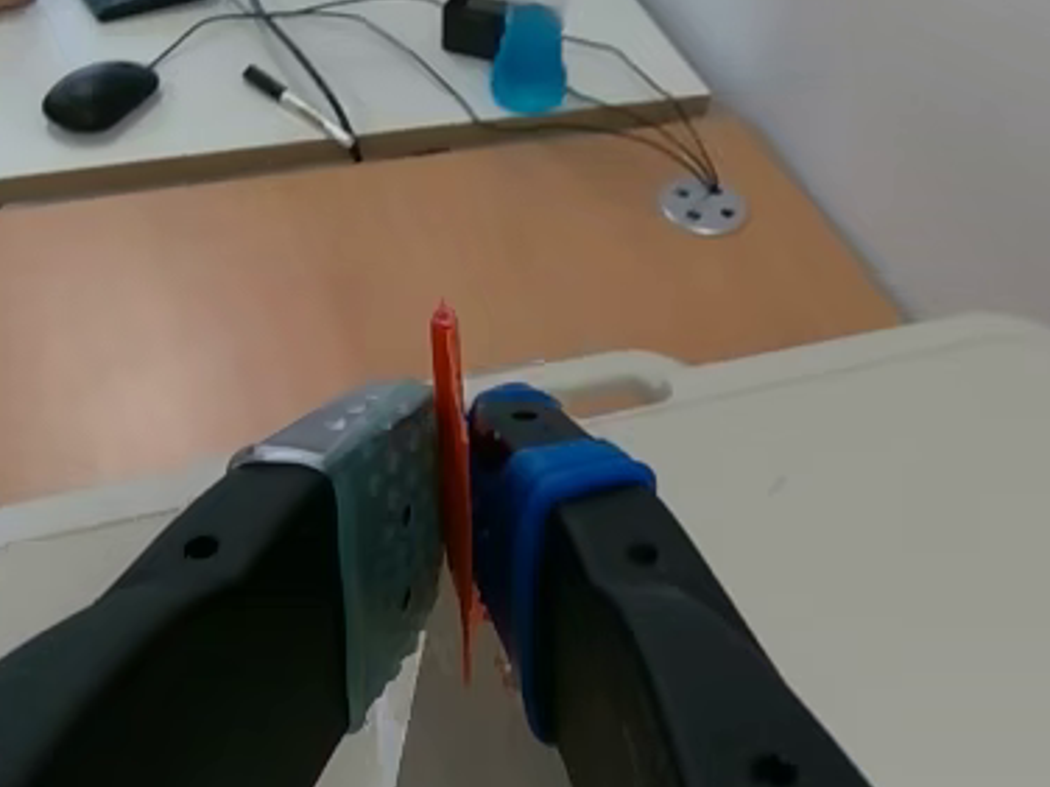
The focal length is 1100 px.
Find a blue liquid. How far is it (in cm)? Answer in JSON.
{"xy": [529, 85], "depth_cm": 97.0}
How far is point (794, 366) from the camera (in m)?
0.502
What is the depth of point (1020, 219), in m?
0.736
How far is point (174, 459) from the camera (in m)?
0.691
